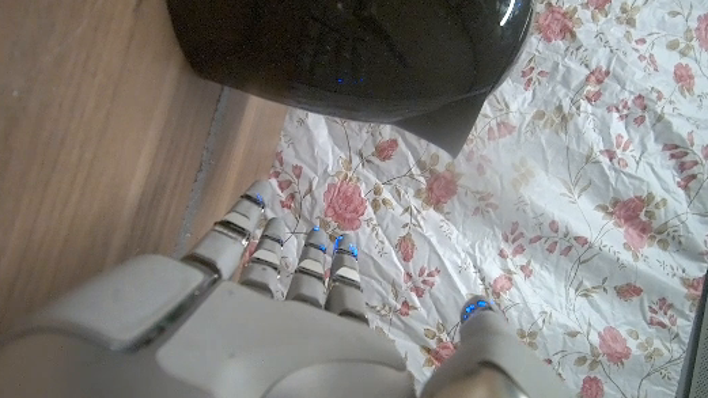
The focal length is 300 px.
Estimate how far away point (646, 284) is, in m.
0.553
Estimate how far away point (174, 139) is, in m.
0.208
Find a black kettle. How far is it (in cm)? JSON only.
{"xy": [386, 49], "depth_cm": 17.2}
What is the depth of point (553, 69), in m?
0.535
